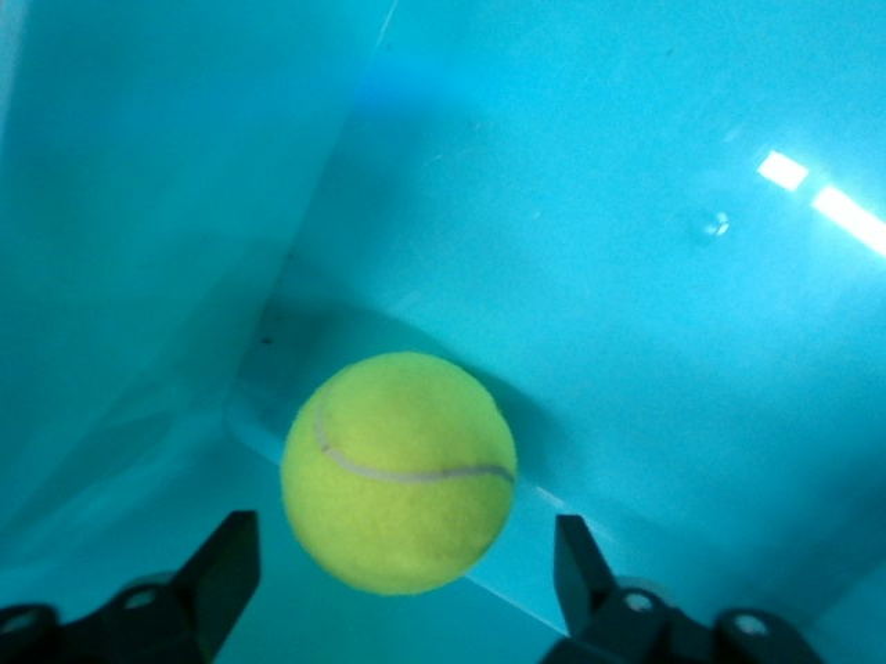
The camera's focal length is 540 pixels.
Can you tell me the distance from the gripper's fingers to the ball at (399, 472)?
I'd put it at 2.4cm.
